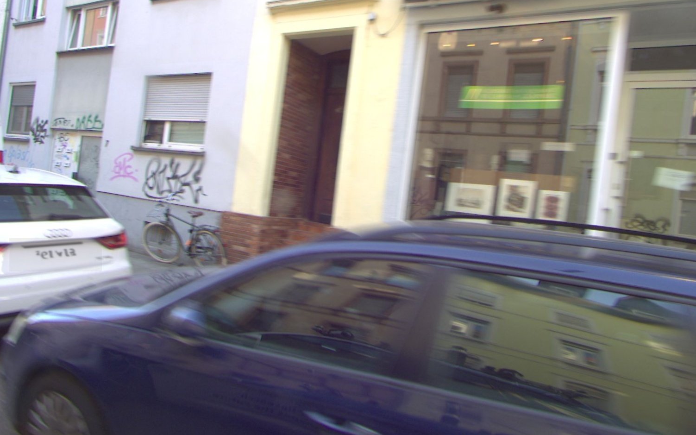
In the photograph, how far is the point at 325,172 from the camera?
302 inches

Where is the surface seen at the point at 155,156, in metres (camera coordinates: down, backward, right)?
(-1.04, -8.01, -3.43)

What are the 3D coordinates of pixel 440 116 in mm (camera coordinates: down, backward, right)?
(-1868, -8846, 1775)

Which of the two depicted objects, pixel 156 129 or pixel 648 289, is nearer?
pixel 648 289

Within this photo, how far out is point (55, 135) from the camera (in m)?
9.88

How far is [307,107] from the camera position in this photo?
7.42 m

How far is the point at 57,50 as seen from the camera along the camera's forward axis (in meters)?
9.82

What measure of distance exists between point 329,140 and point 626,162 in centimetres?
428

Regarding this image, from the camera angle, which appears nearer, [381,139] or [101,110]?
[381,139]

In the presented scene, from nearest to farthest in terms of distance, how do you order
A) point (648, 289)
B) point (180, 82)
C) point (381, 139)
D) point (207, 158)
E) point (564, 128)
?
1. point (648, 289)
2. point (381, 139)
3. point (207, 158)
4. point (180, 82)
5. point (564, 128)

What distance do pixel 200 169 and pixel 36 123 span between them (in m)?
5.43

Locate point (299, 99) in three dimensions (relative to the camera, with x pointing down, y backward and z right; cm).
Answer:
(-180, -722, -78)

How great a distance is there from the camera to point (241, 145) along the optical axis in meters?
7.03

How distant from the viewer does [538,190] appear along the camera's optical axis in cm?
579

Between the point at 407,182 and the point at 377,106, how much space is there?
1040 mm

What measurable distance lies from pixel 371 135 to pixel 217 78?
10.0ft

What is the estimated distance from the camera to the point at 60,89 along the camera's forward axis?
968 centimetres

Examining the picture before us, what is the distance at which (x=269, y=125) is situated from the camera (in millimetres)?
6757

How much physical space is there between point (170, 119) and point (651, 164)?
9031mm

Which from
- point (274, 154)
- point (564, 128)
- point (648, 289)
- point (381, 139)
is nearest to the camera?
point (648, 289)

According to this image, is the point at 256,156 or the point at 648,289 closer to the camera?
the point at 648,289

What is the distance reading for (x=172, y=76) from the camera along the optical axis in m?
7.90

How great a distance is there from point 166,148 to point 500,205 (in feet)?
18.8
